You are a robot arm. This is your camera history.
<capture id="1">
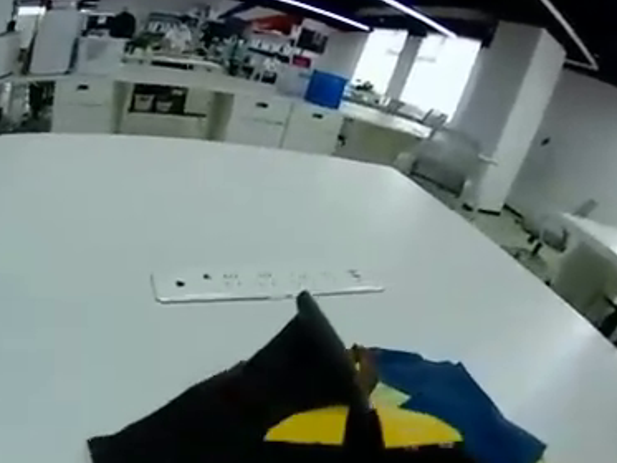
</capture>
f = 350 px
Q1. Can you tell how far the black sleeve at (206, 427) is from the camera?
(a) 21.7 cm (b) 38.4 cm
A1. a

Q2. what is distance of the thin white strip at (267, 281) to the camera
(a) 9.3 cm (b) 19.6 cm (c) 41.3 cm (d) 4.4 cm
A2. c

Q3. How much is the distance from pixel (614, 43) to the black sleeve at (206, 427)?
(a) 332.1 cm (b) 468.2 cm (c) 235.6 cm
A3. b

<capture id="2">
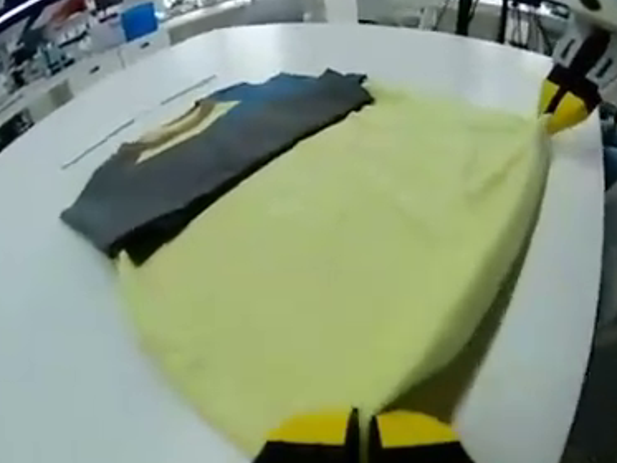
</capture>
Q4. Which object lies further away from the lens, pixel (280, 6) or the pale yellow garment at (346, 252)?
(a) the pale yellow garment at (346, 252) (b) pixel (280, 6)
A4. b

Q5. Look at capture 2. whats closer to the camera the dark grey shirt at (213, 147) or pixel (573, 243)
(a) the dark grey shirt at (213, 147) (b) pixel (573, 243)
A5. b

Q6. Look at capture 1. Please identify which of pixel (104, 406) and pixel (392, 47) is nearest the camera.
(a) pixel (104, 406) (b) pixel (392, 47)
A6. a

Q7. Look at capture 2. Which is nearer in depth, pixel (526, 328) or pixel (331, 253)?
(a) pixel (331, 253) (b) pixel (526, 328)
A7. b

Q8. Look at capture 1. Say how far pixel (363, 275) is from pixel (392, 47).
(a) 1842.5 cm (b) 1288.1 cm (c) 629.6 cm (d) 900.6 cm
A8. c

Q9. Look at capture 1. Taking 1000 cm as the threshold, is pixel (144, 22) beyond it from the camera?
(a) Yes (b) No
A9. b

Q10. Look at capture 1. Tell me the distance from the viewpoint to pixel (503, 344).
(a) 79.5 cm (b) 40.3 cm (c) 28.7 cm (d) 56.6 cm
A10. b

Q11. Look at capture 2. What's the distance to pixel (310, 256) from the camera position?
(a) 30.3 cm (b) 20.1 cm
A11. b

